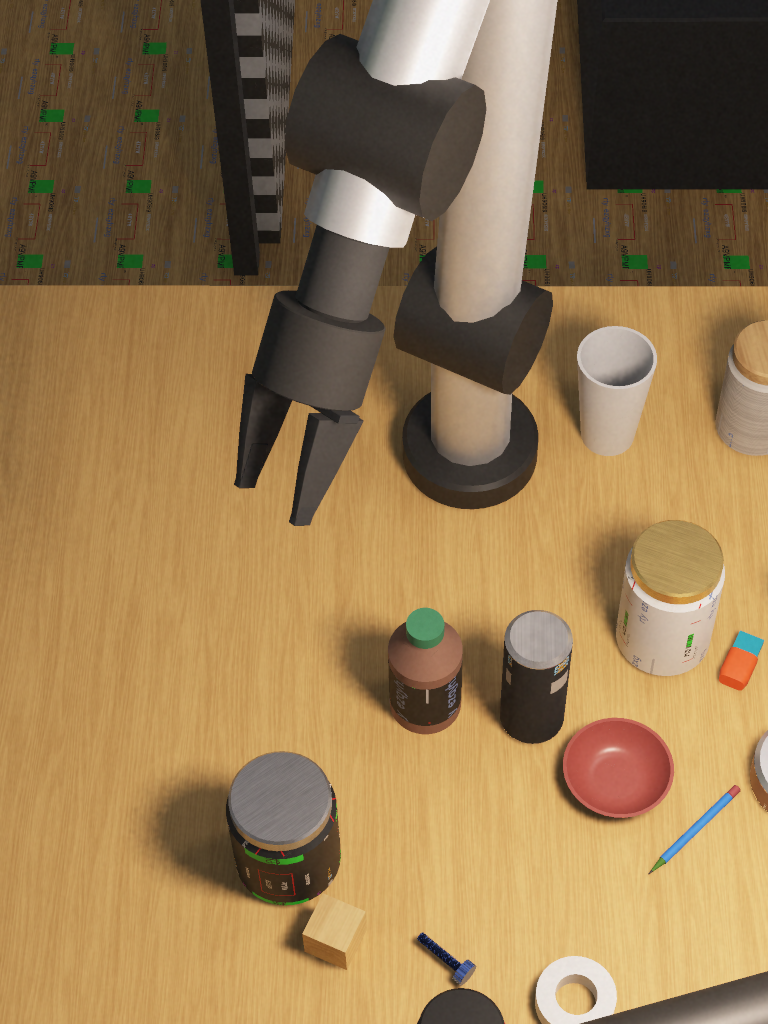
Please compute the straight-line distance between the can near column 535, row 676 and the jar near column 670, row 597. Answer: 0.4 ft
Is the can near column 535, row 676 set back farther from the camera than the spot at pixel column 336, row 193? Answer: Yep
how far away is the bottle near column 425, row 673 from the camera in this shot Answer: 5.2 ft
Report the depth value at the spot at pixel column 518, row 156. Answer: 4.9 ft
Measure how far the bottle near column 425, row 673 and the spot at pixel column 336, row 193 are from each other. Answer: 1.5 ft
Is the camera more than 10 ft away from the spot at pixel column 659, row 633? Answer: Nope
I want to know how far the jar near column 670, row 597 is from the camera. Answer: 5.2 ft
